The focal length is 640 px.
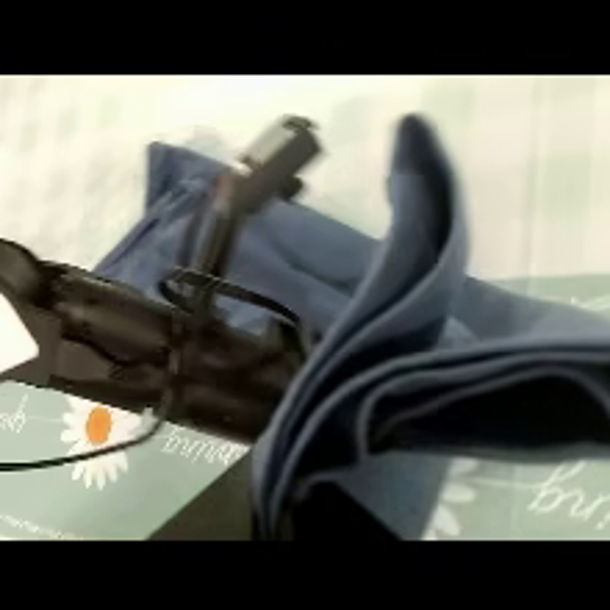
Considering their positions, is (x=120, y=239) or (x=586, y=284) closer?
(x=586, y=284)

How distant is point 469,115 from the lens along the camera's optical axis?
454 millimetres

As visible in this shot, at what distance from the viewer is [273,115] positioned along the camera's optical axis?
1.817 ft

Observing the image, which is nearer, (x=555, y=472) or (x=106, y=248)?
(x=555, y=472)

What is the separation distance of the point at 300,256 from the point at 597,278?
191mm

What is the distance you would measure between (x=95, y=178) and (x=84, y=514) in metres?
0.35

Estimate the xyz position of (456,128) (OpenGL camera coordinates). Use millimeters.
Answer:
(104, 122, -457)

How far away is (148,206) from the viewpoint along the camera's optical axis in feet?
1.95

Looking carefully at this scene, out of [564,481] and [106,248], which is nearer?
[564,481]

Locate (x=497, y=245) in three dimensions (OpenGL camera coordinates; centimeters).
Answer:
(12.4, 3.8, -42.3)

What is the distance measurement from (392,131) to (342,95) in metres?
0.06

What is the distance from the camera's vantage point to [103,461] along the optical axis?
0.59 m

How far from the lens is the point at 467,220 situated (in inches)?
17.20

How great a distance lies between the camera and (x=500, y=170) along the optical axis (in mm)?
432

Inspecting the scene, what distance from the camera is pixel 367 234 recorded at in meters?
0.48

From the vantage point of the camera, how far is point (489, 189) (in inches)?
17.09

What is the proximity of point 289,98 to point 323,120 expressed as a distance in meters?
0.04

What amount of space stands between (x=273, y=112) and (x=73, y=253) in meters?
0.27

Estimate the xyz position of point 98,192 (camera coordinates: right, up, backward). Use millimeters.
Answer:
(-219, 119, -669)

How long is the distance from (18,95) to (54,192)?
178 millimetres

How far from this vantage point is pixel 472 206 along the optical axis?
1.436 ft
